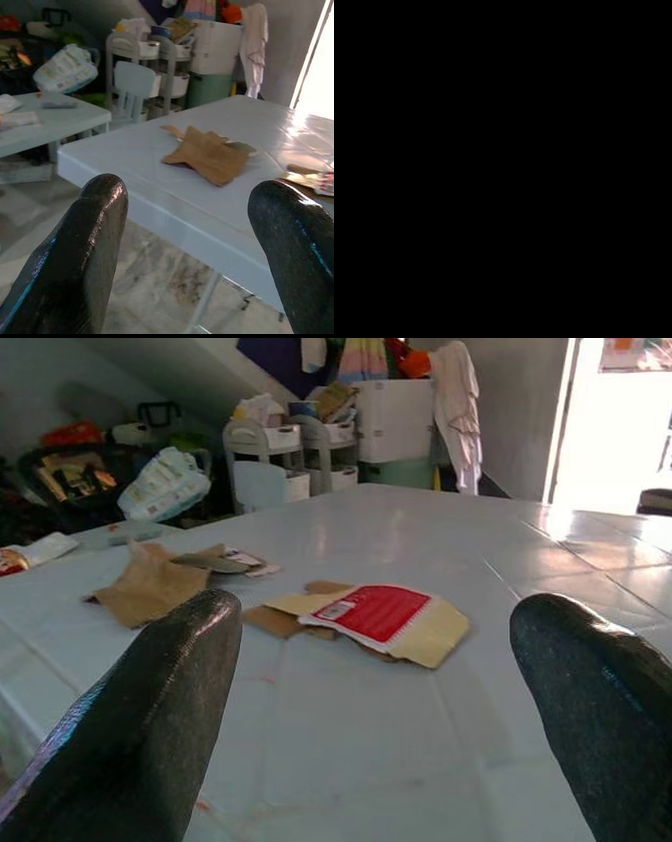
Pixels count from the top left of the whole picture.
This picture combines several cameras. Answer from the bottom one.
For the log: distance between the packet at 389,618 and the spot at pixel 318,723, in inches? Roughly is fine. 5
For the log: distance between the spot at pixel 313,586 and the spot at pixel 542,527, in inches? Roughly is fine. 15
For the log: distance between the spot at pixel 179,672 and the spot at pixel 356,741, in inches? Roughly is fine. 8
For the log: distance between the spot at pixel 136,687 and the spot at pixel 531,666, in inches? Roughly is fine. 3
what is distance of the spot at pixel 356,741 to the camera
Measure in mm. 245
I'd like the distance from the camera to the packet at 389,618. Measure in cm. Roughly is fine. 35
